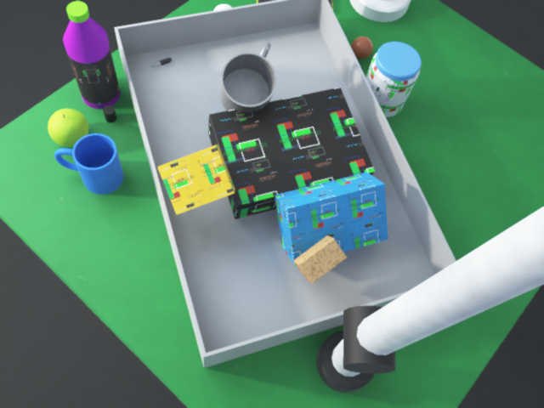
What's the z-distance of the cap at 110,114 from the camera? Give it in cm.
roughly 96.4 centimetres
Of the two, the box at 196,179 and the ball at 362,48, which is closest to the camera?
the box
How far away from the viewer does the bottle at 90,58 sit? Give it in cm.
roughly 88.1 centimetres
If I drew a straight line from the spot at 378,235 to the bottle at 90,58, how long would it be? Give it in cm.
roughly 53.3 centimetres
